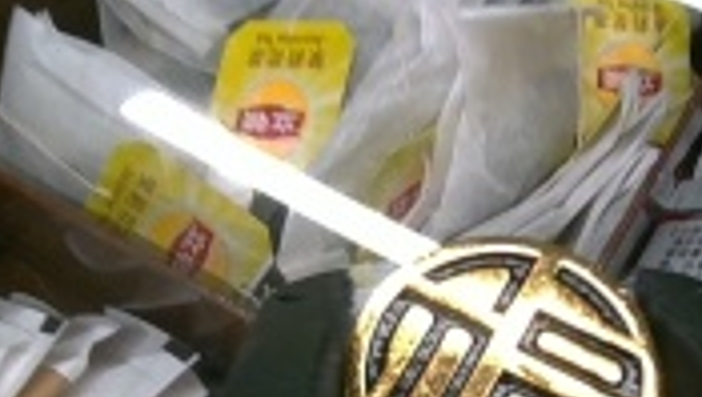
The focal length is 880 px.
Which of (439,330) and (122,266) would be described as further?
(122,266)

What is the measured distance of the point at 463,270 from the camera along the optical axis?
0.090m

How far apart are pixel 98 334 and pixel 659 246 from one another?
10.4 centimetres

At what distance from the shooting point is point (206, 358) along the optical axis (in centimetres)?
14.1

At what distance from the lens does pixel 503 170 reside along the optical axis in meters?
0.149

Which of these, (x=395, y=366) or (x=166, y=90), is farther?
(x=166, y=90)

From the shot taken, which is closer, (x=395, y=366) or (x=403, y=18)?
(x=395, y=366)

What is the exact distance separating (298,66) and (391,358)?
0.274ft

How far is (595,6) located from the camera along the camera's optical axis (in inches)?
6.79

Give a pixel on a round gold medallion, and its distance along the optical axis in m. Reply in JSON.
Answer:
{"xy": [503, 390], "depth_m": 0.084}

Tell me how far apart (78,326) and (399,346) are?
0.083m

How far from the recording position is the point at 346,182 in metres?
0.138

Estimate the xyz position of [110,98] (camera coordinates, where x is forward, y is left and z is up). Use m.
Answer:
(0.157, 0.041, 0.017)

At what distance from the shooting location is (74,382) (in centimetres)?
14.5

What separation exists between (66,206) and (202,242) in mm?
23

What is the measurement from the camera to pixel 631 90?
0.140 m

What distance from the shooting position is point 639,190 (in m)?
0.133

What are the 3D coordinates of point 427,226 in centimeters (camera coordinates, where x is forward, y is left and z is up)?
(14.3, -1.3, -0.5)
